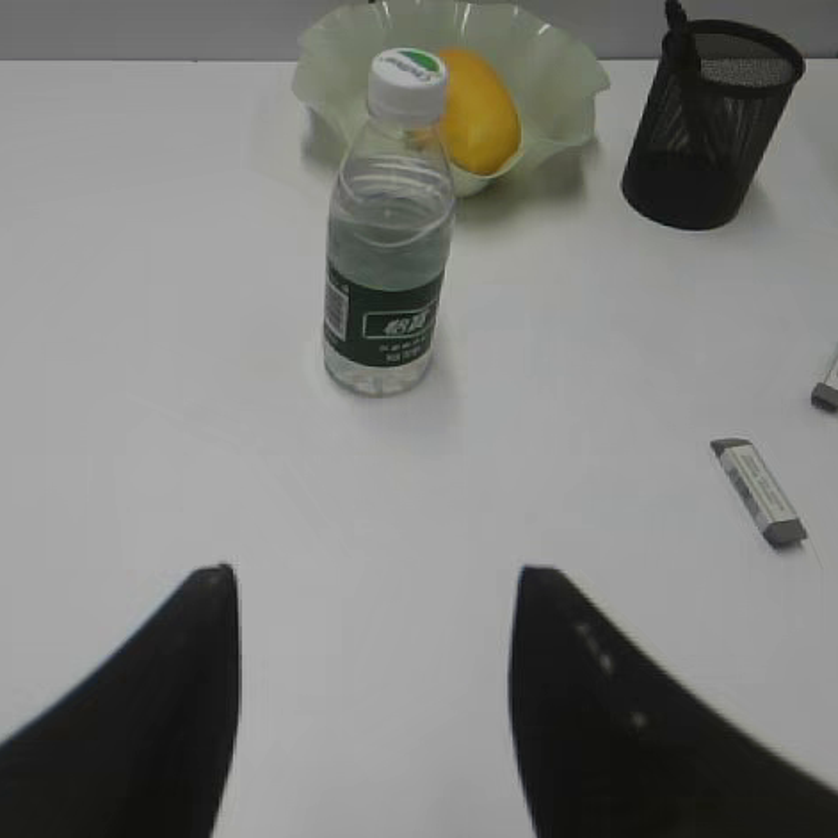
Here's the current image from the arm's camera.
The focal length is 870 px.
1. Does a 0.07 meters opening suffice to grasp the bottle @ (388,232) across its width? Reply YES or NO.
YES
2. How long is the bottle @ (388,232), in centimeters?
17.2 centimeters
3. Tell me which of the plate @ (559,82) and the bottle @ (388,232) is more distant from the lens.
the plate
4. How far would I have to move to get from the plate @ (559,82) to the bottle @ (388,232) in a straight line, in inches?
11.7 inches
